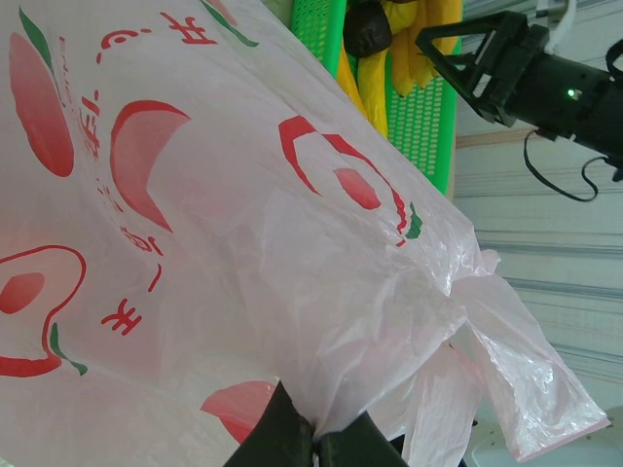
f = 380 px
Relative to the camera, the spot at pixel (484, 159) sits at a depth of 79.6 centimetres.
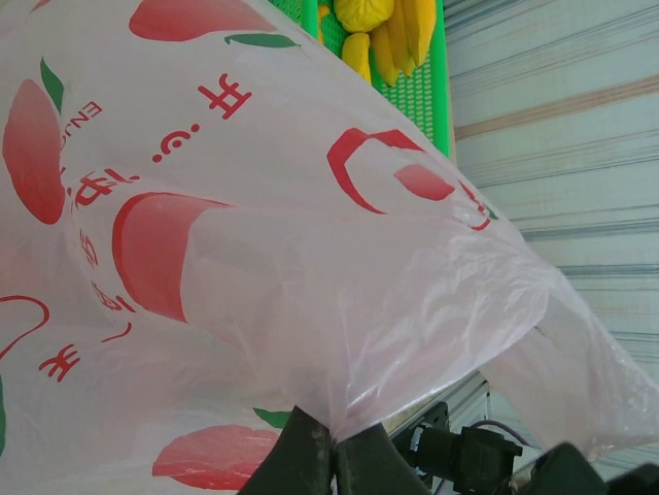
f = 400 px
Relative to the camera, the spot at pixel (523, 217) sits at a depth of 77.5 centimetres.
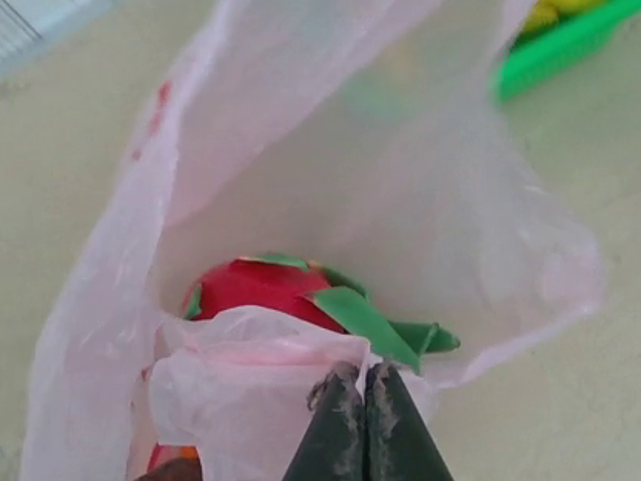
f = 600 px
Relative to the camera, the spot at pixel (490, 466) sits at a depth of 37.9 centimetres.
